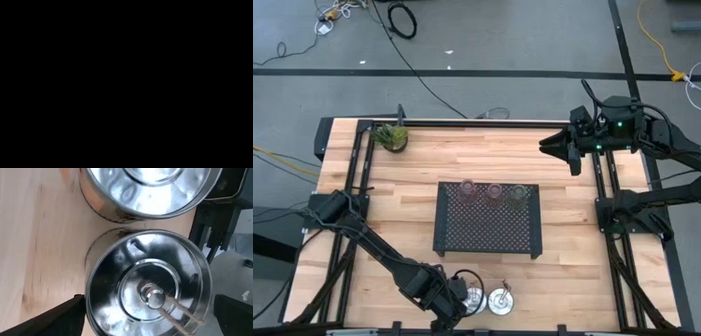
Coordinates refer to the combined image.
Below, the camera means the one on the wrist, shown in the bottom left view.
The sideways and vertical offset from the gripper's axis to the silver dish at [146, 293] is 0.4 cm left and 0.9 cm up.
